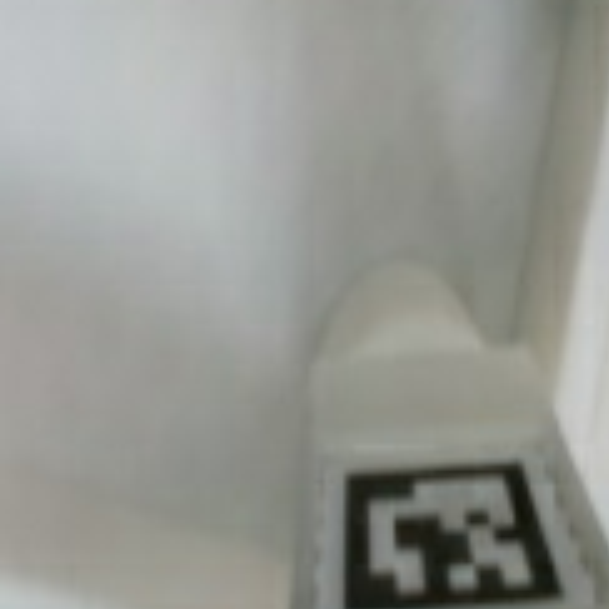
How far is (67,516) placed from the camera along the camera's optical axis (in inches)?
5.44

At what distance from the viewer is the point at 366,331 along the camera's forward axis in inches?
4.95

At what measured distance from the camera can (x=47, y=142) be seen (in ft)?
0.456

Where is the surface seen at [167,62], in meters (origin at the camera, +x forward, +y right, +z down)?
(0.138, -0.023, -0.023)

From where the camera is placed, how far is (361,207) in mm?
140

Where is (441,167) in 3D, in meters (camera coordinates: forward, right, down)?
(0.140, 0.024, -0.014)

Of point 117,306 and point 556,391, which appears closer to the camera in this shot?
point 556,391

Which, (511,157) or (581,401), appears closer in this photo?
(581,401)

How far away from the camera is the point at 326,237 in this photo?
0.141m

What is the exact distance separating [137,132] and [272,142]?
22 millimetres

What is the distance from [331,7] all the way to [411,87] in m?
0.016

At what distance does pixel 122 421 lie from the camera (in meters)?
0.144

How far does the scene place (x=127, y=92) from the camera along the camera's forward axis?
0.454 feet

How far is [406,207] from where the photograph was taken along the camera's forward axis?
0.460 ft

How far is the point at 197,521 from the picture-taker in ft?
0.479

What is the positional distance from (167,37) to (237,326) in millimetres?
30

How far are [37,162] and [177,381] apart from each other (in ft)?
0.099

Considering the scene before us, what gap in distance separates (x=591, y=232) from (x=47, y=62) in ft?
0.292

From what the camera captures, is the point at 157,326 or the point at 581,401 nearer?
the point at 581,401

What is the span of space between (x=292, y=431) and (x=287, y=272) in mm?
17

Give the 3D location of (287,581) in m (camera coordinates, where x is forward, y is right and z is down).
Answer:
(0.141, -0.003, 0.028)
